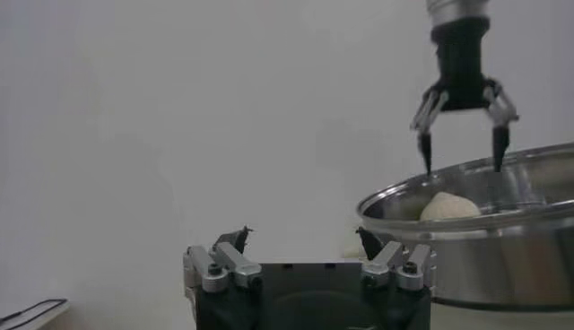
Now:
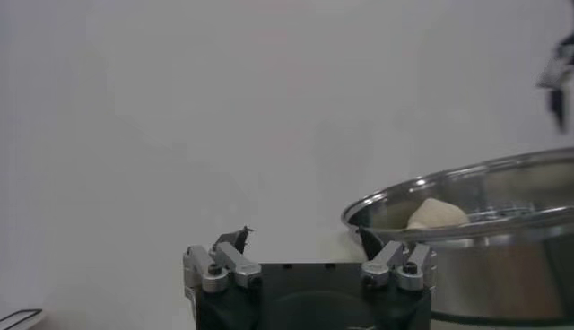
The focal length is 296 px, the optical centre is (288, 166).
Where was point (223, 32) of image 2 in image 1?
[236, 30]
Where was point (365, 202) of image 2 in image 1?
[379, 195]
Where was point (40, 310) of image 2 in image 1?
[65, 300]
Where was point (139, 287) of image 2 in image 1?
[158, 278]
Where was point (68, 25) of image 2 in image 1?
[87, 26]
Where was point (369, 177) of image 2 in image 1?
[380, 171]
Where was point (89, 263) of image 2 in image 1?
[110, 255]
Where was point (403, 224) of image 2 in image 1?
[417, 216]
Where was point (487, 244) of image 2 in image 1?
[500, 235]
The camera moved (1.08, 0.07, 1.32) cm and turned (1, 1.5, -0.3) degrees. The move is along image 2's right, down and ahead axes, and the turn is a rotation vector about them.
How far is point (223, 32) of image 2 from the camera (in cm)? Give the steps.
In image 1: (236, 30)
Lens distortion: small
Without the rotation = (236, 30) rotated by (-1, -1.5, 0.3) degrees = (229, 35)
Disparity in x = 229 - 223 = 6 px, too small to triangulate
Depth by eye ≈ 59.9 cm
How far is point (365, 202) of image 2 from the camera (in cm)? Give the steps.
In image 1: (379, 195)
Lens distortion: small
Without the rotation = (379, 195) rotated by (-1, -1.5, 0.3) degrees = (371, 200)
Disparity in x = 371 - 365 = 6 px, too small to triangulate
Depth by eye ≈ 40.4 cm
